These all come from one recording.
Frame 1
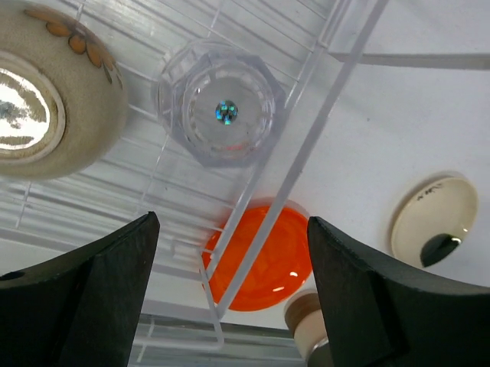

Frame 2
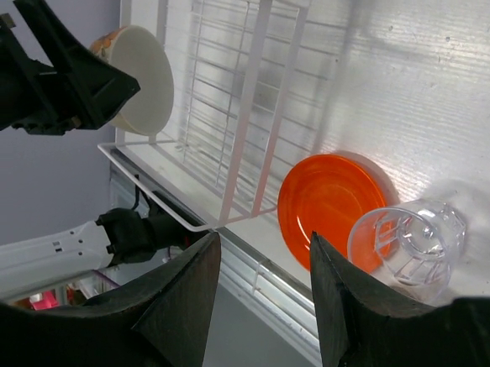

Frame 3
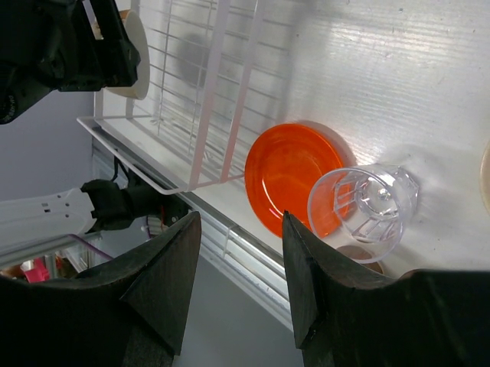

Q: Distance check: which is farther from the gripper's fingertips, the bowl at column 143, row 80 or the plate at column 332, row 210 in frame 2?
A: The bowl.
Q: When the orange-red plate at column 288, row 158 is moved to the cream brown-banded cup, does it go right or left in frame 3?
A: Left.
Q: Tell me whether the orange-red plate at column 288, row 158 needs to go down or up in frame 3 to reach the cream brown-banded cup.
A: Up.
